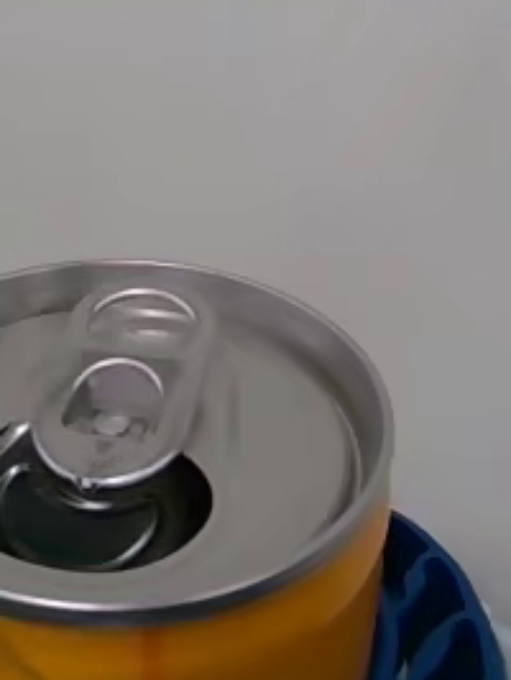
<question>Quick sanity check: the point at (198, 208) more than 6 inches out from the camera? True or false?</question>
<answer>true</answer>
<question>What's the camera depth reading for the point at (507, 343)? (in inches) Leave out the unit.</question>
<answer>12.8</answer>
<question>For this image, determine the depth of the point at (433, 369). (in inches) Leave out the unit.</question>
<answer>13.1</answer>
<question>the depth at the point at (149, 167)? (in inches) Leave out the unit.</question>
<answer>12.6</answer>
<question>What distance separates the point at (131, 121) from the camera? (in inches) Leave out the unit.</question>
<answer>12.4</answer>
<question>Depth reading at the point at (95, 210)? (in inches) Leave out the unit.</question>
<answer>13.1</answer>
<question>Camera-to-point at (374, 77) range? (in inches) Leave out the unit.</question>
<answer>11.7</answer>
